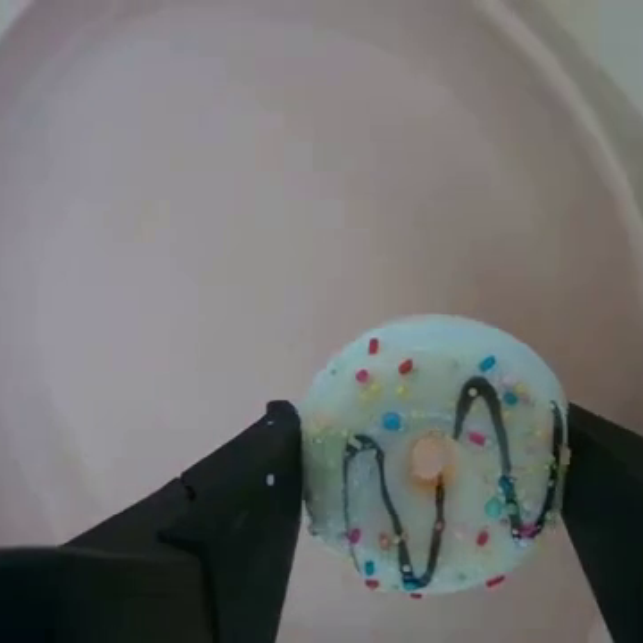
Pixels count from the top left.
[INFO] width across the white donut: 1.7 inches
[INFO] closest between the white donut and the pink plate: the white donut
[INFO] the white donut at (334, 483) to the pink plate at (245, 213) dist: 2.6 inches
